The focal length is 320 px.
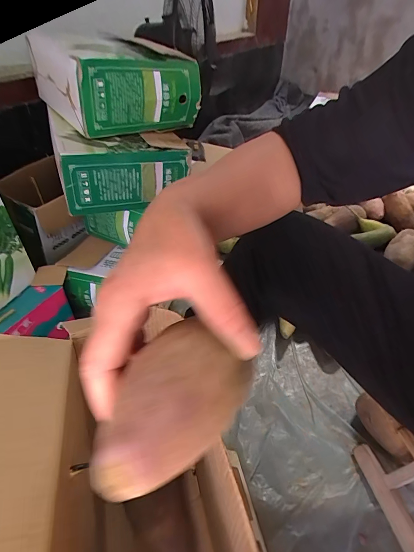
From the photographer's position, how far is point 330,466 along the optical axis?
1.902 ft

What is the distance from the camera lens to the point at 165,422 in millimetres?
123

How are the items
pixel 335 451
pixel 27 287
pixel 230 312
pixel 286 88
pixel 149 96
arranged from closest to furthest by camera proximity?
1. pixel 230 312
2. pixel 335 451
3. pixel 149 96
4. pixel 27 287
5. pixel 286 88

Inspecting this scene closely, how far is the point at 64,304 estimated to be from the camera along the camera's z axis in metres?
0.758

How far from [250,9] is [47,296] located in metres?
1.879

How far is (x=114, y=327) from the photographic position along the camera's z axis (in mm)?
169

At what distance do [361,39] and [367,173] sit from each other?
2.374 meters

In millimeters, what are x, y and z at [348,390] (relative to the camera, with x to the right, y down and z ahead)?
(309, 250, 698)

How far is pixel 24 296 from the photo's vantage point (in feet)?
2.360

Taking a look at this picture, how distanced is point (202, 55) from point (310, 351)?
0.964 metres

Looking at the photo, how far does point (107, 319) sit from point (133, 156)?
0.562 meters

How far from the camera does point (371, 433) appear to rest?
60.8 cm

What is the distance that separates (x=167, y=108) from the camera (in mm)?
693

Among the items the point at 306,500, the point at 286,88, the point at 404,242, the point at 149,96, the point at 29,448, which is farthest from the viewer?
the point at 286,88

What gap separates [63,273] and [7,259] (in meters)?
0.116

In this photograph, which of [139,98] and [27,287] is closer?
[139,98]

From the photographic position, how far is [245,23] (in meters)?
1.739

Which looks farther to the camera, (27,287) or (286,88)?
(286,88)

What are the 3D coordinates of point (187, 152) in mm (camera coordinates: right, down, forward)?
(-41, -267, 695)

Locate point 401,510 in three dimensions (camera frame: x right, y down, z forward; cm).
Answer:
(31.0, 37.5, 50.9)

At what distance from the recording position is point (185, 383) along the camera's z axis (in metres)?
0.137

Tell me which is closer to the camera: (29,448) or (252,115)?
(29,448)

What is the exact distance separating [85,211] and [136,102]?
25.0 centimetres
